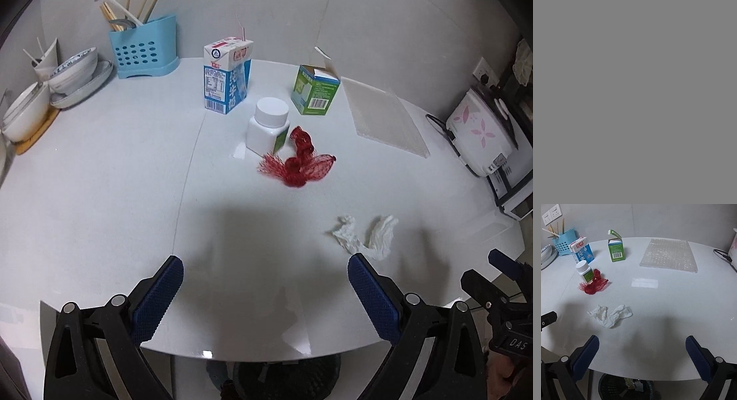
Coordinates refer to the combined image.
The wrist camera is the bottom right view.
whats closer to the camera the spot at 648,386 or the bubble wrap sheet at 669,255 the bubble wrap sheet at 669,255
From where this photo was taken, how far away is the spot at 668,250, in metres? 0.38 m
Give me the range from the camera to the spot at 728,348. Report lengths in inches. 7 in
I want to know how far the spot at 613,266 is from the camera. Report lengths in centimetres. 35 cm
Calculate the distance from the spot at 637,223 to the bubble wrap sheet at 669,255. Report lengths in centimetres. 23 cm
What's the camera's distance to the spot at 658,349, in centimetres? 20 cm
